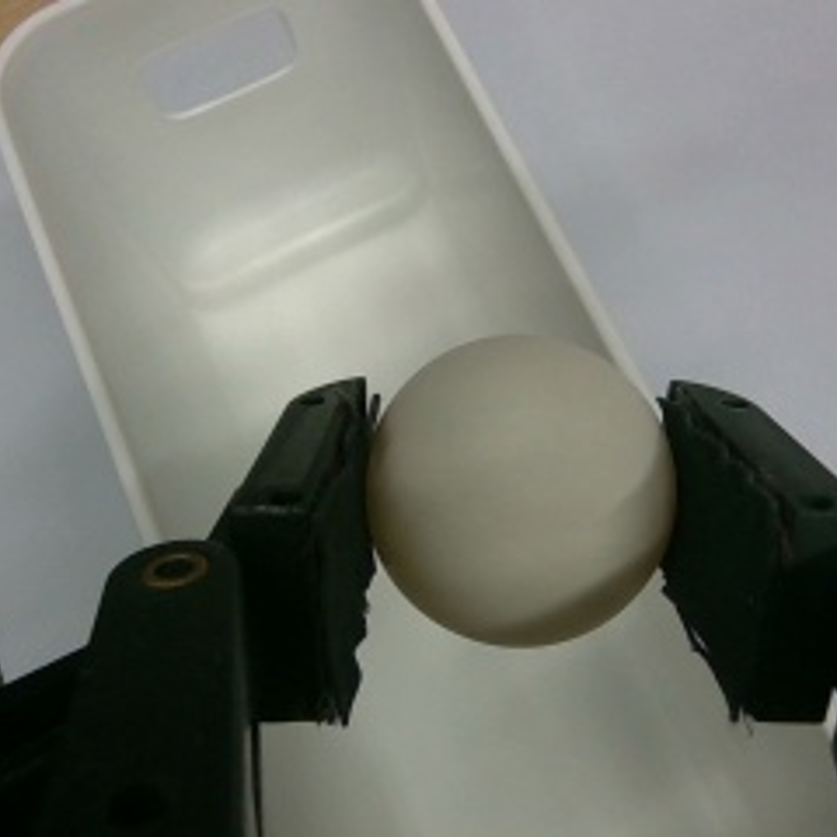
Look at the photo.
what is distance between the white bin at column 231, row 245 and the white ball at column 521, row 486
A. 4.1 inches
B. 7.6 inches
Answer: B
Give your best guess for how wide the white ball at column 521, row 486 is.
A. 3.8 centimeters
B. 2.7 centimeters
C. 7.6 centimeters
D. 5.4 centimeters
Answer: A
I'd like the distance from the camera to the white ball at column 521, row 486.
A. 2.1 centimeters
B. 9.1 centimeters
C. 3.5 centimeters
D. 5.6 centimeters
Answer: B
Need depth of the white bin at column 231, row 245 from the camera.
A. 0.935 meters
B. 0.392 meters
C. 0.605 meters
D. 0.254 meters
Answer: D
